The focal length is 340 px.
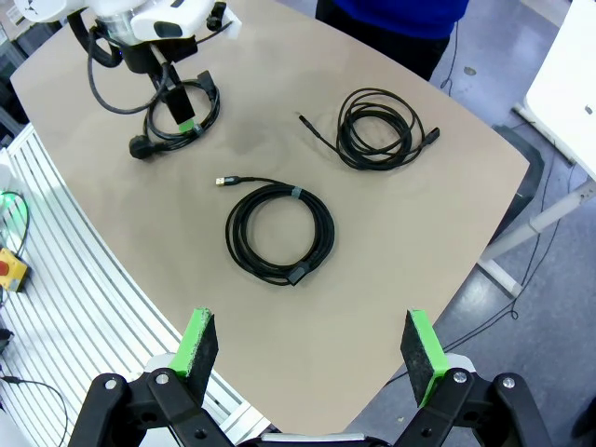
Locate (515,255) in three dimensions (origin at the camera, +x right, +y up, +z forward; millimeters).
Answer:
(989, -105, 1325)

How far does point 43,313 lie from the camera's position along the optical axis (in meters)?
0.59

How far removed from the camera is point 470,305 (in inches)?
50.28

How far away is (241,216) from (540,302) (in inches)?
57.69

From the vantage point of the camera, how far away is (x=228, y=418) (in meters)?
0.52

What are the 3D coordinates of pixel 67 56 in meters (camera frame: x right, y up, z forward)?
(-0.608, 0.461, 0.641)

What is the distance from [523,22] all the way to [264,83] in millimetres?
2696

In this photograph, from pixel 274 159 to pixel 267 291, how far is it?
7.94 inches

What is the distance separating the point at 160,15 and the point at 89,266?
0.55m

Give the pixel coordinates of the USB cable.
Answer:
(294,194)

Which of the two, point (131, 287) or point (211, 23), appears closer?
point (211, 23)

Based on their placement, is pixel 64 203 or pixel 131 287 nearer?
pixel 131 287

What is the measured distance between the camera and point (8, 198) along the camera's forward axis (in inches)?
26.51

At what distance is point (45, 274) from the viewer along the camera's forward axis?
61.5 cm

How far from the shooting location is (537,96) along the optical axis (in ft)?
1.86

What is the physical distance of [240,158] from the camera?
0.52 metres

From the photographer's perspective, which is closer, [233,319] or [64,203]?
[233,319]

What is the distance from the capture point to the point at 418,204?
484 mm
